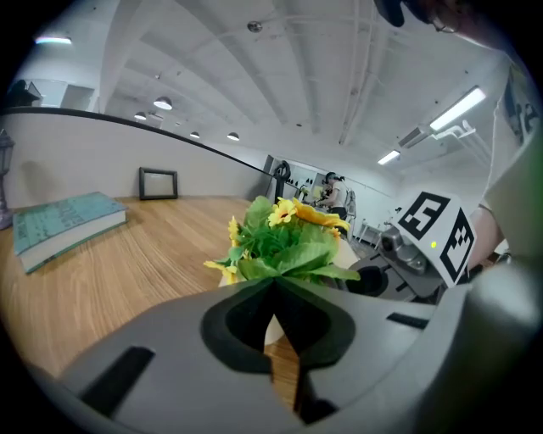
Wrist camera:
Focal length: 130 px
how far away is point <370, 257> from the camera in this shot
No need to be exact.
150 mm.
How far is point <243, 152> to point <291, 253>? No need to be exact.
6298 mm.
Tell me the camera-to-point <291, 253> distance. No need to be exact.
130 mm.
